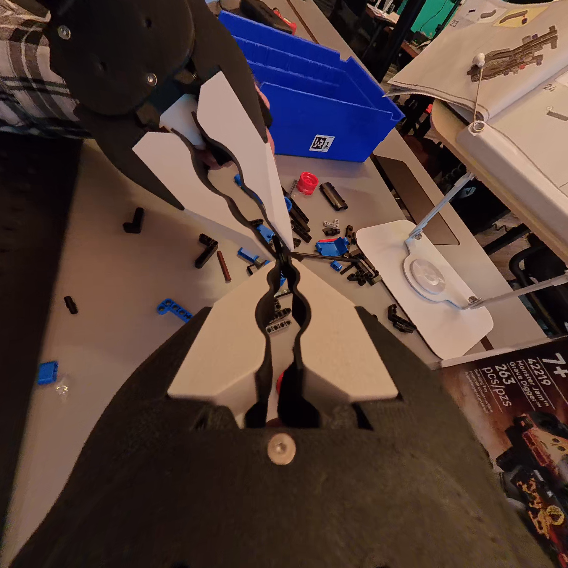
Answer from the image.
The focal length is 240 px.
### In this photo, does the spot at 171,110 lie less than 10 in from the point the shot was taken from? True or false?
true

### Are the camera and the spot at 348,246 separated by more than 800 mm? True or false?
false

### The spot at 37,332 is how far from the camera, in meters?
Around 0.178 m.

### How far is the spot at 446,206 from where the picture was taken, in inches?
The depth is 21.2 in.

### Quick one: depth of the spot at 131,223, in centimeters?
It's about 24.9 cm away.

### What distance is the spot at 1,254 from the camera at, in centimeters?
Roughly 18.6 cm from the viewpoint.

